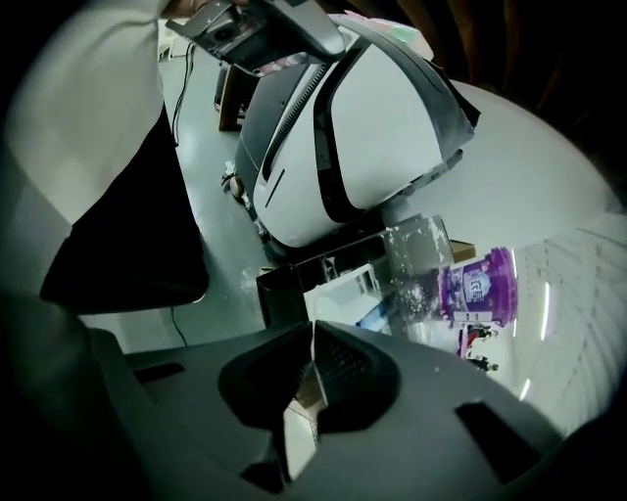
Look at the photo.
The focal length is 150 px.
> In this picture, how far from the camera is the surface at x=319, y=199?
17.5 inches
> I'm trying to figure out if the surface at x=437, y=282 or the surface at x=271, y=210 is closer to the camera. Which?
The surface at x=437, y=282
> please estimate depth for the surface at x=351, y=306
9.0 inches
> Is the surface at x=268, y=226 farther from the camera than the surface at x=313, y=190, or is it the other way around?
The surface at x=268, y=226
> what is distance of the surface at x=393, y=217 to the camera
57.4 inches
> what's the real distance the surface at x=437, y=282 to the surface at x=313, y=190
16.2 inches
